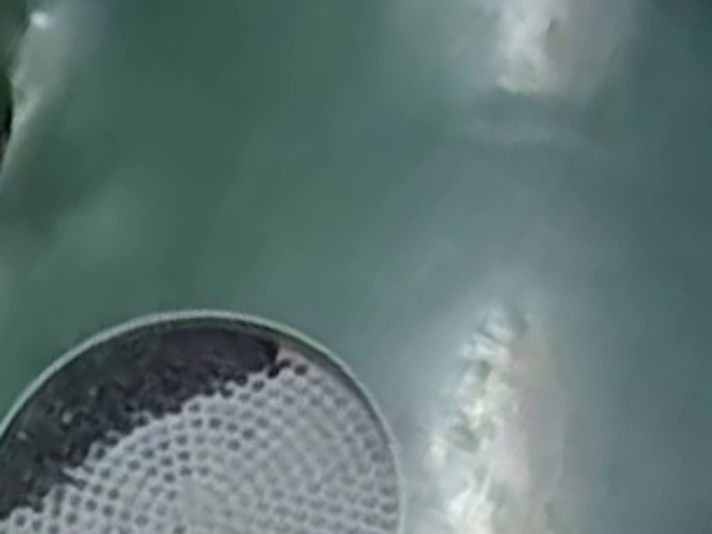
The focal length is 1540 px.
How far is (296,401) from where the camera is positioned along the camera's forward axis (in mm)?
428

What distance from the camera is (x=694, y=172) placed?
48.5 centimetres

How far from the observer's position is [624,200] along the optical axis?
0.479m

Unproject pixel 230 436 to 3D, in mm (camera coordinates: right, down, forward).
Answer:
(-35, 47, 424)

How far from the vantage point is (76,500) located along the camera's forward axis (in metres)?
0.416

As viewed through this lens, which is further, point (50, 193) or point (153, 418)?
point (50, 193)

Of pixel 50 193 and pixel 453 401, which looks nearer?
pixel 453 401

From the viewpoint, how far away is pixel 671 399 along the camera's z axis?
0.437 m

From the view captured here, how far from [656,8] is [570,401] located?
0.152m

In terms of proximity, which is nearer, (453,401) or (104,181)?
(453,401)

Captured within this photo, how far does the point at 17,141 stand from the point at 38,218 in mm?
30

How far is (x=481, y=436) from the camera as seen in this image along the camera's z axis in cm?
42.5

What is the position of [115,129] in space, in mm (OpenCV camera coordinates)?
(-77, -43, 494)

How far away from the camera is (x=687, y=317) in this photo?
45.5 cm

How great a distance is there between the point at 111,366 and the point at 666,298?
164mm

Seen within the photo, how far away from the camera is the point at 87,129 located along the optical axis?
0.493 metres

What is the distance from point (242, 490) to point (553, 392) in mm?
92

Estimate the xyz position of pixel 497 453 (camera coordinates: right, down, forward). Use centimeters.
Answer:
(3.9, 5.1, 42.2)

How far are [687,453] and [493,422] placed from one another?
0.055 m

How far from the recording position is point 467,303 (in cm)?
45.1
